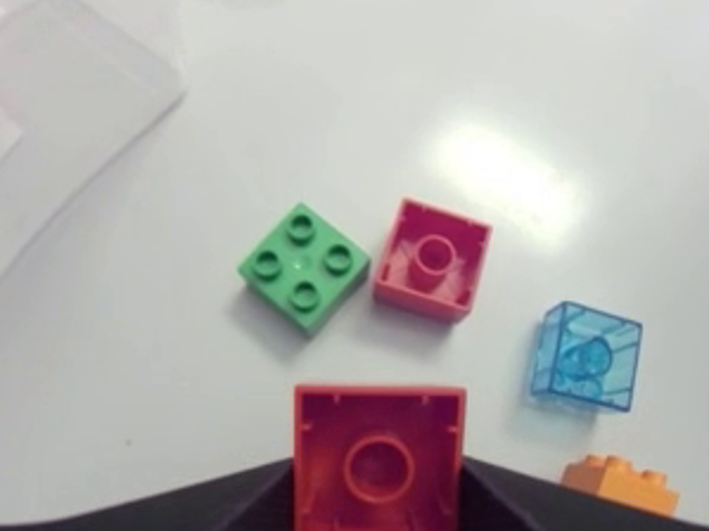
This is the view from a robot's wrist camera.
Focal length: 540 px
Query: how wide the green brick at 304,261 is (centimeters)? Answer in JSON.
Result: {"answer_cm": 3.2}
Query: Is it the red brick at 380,468 or the green brick at 304,261 that's closer to the camera? Answer in JSON.
Result: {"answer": "red brick"}
Query: What is the depth value of the orange brick at 620,484 (centimeters)? Answer in JSON.
Result: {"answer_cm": 15.1}
